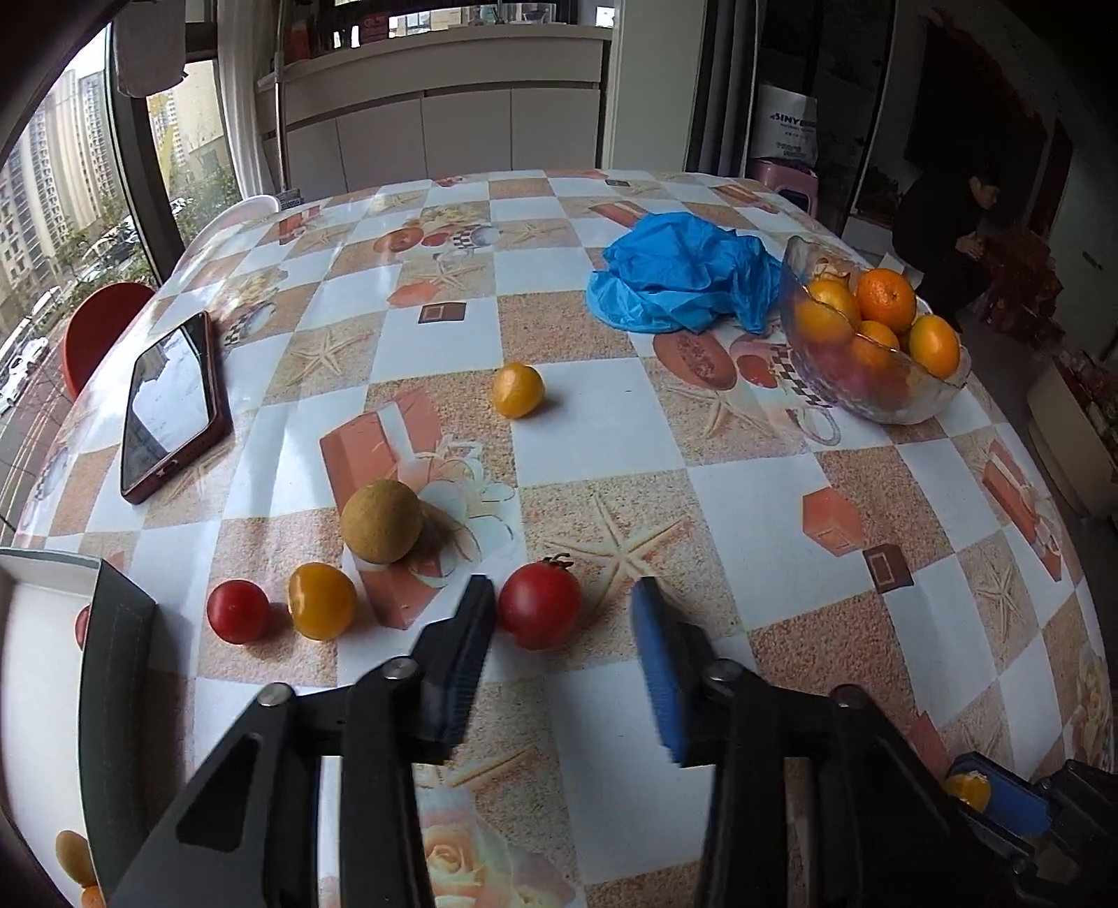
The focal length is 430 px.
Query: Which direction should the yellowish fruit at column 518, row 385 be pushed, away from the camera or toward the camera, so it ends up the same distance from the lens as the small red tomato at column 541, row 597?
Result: toward the camera
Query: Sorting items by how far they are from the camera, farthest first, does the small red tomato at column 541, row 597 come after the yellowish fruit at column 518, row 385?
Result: yes
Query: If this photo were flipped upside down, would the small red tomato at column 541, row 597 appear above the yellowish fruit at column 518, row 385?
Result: yes
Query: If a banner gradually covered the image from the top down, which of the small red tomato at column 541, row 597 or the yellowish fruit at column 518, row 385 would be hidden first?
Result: the yellowish fruit
